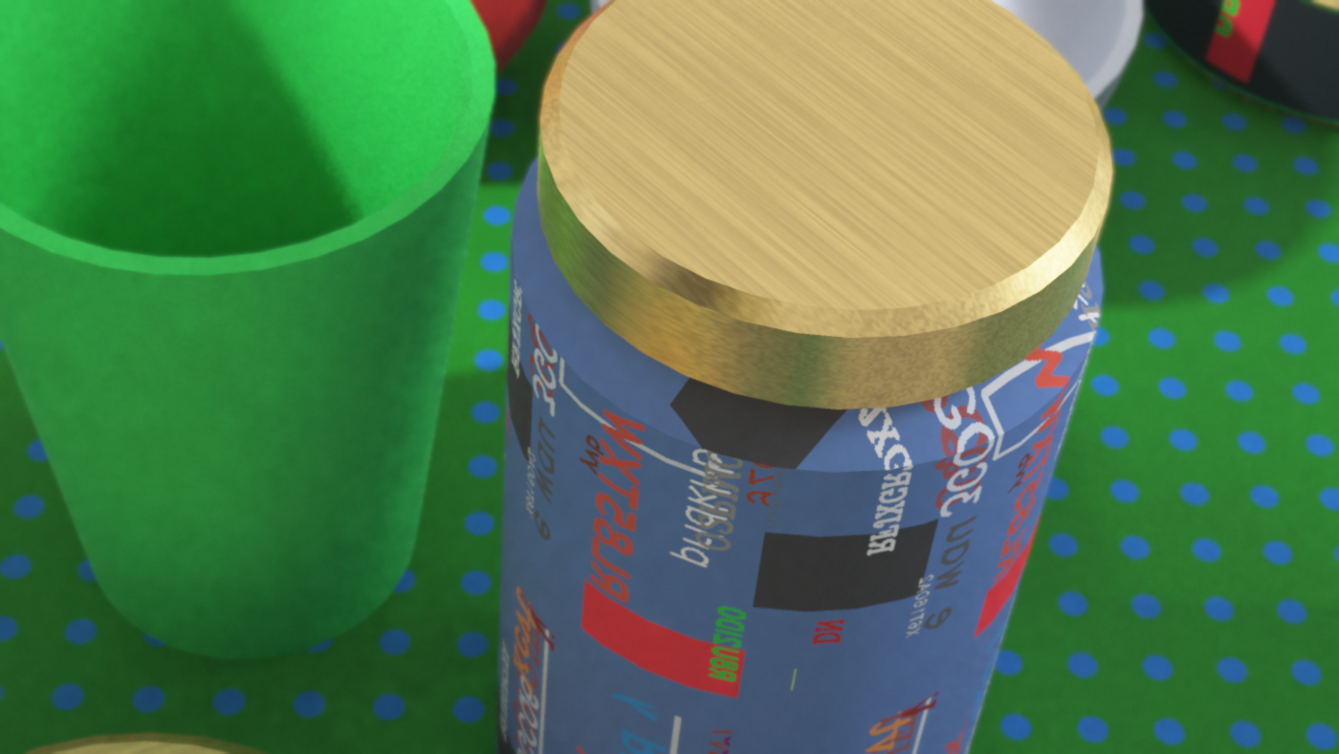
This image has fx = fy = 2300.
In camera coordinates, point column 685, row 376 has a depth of 246 mm.
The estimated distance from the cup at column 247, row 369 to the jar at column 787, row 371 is 89 mm.
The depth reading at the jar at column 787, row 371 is 238 mm.
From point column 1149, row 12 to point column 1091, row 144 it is 235 mm.
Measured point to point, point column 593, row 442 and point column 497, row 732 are 94 mm apart.
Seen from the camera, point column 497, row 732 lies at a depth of 337 mm.
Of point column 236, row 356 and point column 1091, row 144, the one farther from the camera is point column 236, row 356.
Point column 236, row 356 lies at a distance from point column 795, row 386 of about 88 mm.
